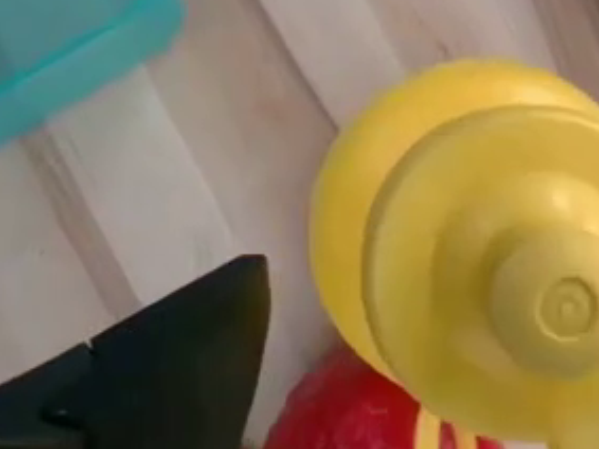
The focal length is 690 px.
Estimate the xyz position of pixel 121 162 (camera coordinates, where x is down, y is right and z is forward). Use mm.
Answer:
(-25, -67, 280)

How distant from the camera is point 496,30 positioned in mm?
259

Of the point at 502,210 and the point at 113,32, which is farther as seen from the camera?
the point at 113,32

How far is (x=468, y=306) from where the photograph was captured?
0.286ft

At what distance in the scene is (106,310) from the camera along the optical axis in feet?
0.937

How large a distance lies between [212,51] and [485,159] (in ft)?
0.668

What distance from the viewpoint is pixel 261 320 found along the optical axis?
0.105 m

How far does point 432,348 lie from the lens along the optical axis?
0.091 m

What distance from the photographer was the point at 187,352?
80 millimetres

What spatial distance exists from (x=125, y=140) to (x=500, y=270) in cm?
22.0

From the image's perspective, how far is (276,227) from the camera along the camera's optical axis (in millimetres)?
275

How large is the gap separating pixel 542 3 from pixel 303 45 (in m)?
0.096

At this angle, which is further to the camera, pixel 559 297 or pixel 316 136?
pixel 316 136

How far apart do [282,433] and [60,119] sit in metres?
0.147

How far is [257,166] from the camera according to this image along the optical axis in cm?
27.4

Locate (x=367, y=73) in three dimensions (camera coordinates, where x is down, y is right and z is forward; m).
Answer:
(-0.060, 0.027, 0.266)

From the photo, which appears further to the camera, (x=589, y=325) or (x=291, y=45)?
(x=291, y=45)

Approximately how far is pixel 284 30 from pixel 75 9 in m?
0.080

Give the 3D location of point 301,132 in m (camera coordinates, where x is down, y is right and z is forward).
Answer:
(-0.036, 0.002, 0.271)

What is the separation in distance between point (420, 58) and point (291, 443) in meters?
0.148

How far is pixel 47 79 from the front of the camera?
28.0cm
